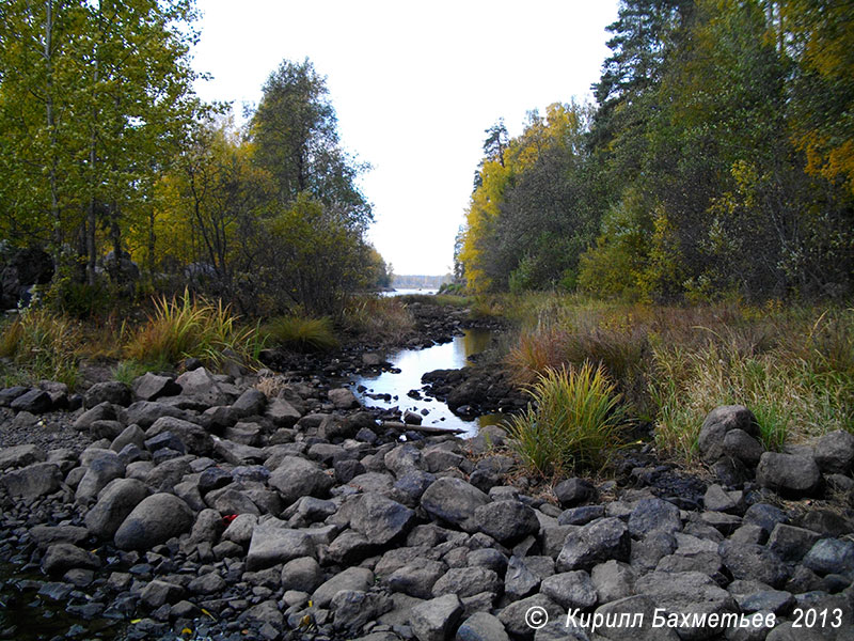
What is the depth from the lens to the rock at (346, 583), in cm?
335.9
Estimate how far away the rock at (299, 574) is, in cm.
346.1
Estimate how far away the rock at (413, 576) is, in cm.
332.4
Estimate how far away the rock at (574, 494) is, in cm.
450.0
